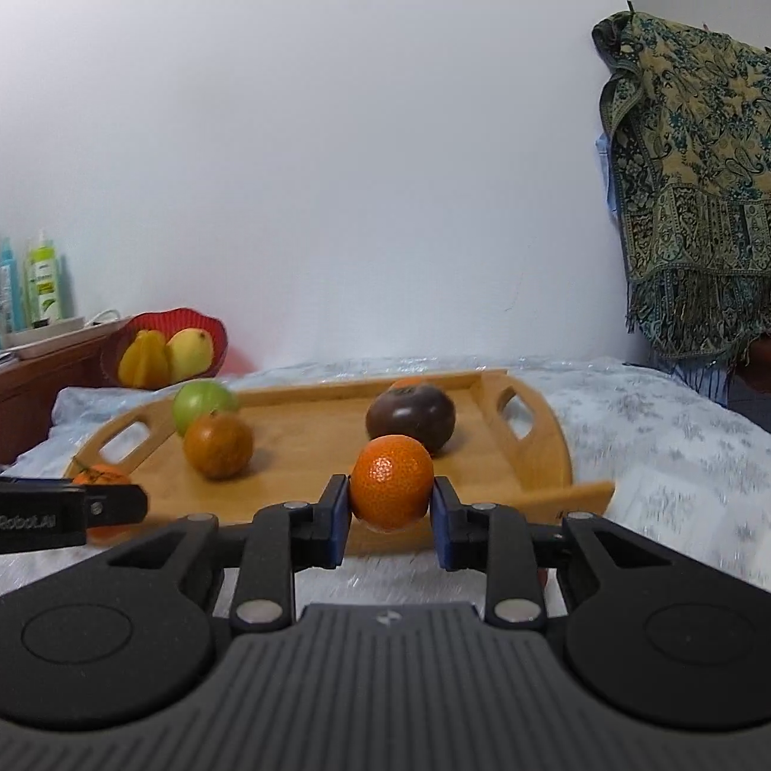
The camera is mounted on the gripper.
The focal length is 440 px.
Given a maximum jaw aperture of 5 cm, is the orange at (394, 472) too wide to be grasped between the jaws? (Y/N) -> N
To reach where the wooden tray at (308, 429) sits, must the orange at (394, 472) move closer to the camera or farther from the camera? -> farther
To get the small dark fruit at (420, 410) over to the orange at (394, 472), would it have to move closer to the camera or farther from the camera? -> closer
